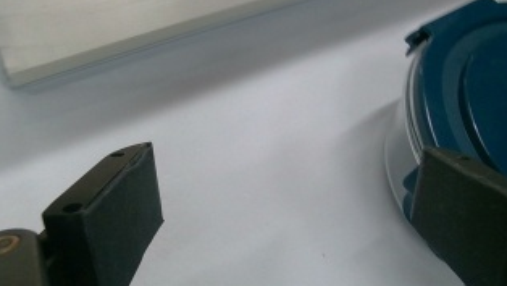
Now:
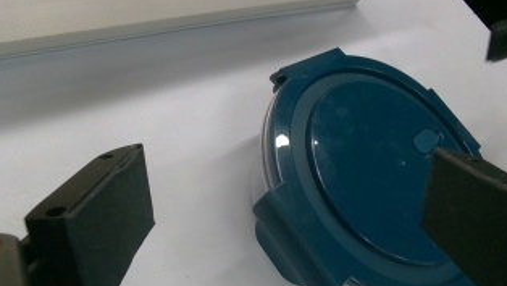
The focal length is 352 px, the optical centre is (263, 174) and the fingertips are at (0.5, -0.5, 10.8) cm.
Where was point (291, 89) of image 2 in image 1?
[437, 47]
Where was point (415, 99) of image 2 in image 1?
out of view
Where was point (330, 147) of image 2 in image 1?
[491, 109]
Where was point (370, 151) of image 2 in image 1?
out of view
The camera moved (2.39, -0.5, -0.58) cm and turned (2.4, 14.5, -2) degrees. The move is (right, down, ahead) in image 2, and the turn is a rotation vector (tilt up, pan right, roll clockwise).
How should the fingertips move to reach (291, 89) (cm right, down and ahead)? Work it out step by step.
In image 1: (437, 47)
Lens distortion: small
Corrected for the turn = (437, 47) rotated by (-2.4, -14.5, 2) degrees = (339, 77)
Parallax in x = 339 - 291 = 48 px
Pixels from centre = 339 - 263 = 76 px
Depth = (focal length * move right - pixels from centre * move ahead) / parallax = (352 * 2.39 - 76 * (-0.58)) / 48 = (841.28 - (-44.08)) / 48 = 885.36 / 48 = 18.4 cm
Right of the camera = (x - centre x) * depth / focal length = (291 - 263) * 18.4 / 352 = 1.5 cm
Down from the camera = (y - centre y) * depth / focal length = (89 - 174) * 18.4 / 352 = -4.4 cm
Offset = (right, down, depth) - fingertips = (1.5, -4.4, 18.4) - (0.5, -0.5, 10.8) = (1.0, -3.9, 7.6) cm
Would closing now pinch that exact spot? no
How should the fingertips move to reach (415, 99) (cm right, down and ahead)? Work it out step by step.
In image 1: out of view, so can't triangulate
Depth: about 21.8 cm
Right of the camera = (x - centre x) * depth / focal length = (415 - 263) * 21.8 / 352 = 9.4 cm
Down from the camera = (y - centre y) * depth / focal length = (99 - 174) * 21.8 / 352 = -4.6 cm
Offset = (right, down, depth) - fingertips = (9.4, -4.6, 21.8) - (0.5, -0.5, 10.8) = (8.9, -4.1, 11.0) cm
Would closing now pinch that exact spot? no
